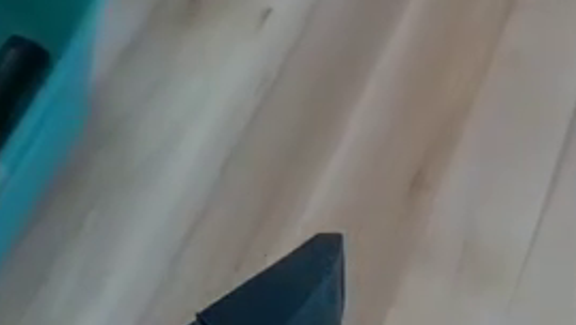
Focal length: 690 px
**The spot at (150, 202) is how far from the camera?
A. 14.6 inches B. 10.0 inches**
B

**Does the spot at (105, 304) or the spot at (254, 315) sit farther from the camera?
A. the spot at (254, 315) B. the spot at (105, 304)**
B

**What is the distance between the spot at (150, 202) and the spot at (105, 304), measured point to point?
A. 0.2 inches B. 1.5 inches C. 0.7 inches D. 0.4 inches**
B

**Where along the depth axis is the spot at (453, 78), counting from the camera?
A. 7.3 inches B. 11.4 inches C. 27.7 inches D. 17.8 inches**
B

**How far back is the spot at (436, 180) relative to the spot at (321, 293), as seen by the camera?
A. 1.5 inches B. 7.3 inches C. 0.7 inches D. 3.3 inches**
B

